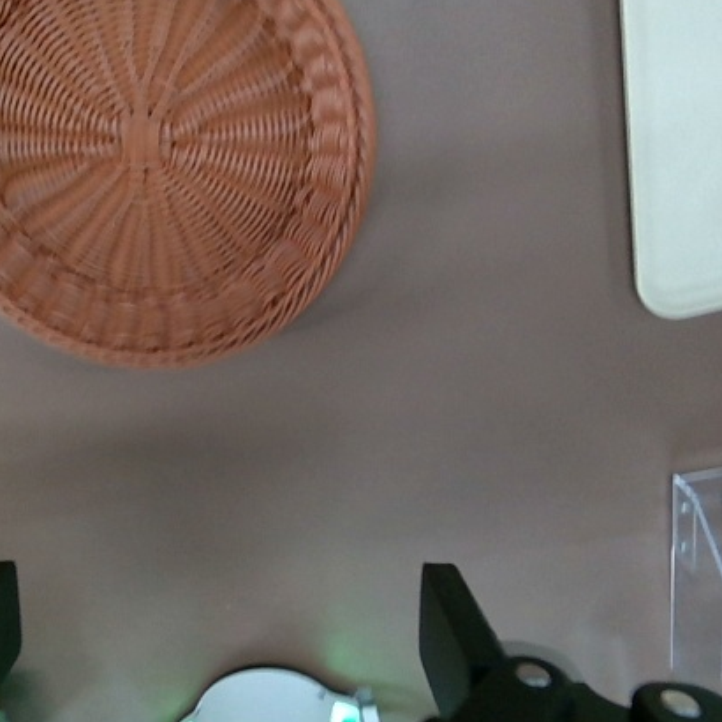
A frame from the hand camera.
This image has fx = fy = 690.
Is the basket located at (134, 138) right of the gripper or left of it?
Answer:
Going by the photo, left.
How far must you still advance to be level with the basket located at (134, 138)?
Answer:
Still 31.6 centimetres.
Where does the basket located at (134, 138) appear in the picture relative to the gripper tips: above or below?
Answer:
In the picture, the basket located at (134, 138) is above the gripper tips.
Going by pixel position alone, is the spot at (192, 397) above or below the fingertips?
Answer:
In the image, the spot at (192, 397) is above the fingertips.
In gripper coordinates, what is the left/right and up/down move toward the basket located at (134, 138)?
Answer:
Move 7.9 centimetres to the left and 14.5 centimetres up.
